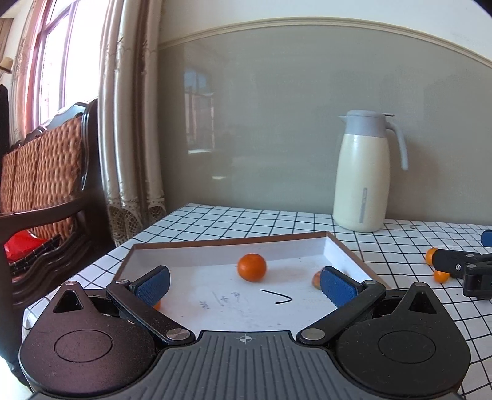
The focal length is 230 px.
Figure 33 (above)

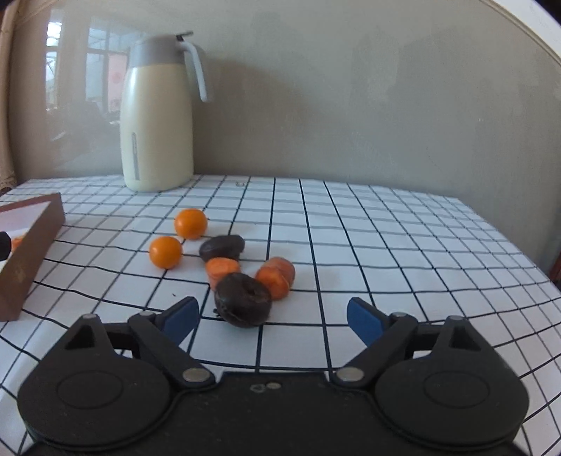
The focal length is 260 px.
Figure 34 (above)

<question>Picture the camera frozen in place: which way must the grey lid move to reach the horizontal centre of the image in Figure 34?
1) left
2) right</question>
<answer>2</answer>
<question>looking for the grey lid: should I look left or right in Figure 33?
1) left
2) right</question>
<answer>2</answer>
